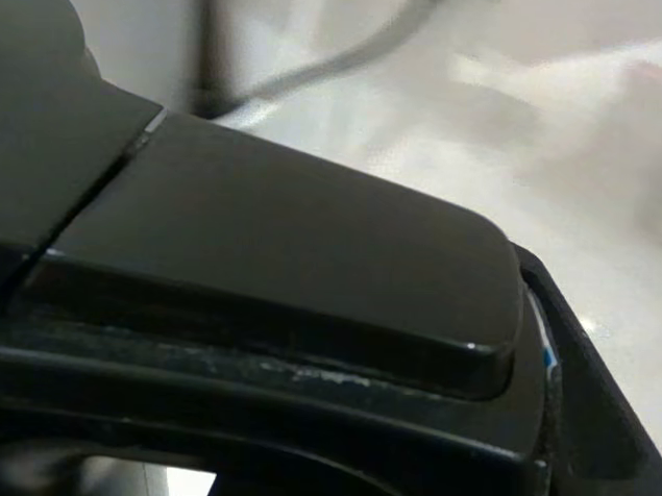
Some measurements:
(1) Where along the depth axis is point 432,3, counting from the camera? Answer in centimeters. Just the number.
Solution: 44.7
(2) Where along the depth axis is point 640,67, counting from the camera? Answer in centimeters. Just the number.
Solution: 37.0
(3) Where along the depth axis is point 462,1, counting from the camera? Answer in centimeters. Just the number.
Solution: 42.9
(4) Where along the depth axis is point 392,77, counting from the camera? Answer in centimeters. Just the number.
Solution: 50.5
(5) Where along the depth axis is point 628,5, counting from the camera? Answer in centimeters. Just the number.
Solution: 35.8
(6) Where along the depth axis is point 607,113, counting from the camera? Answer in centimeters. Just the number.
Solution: 39.4
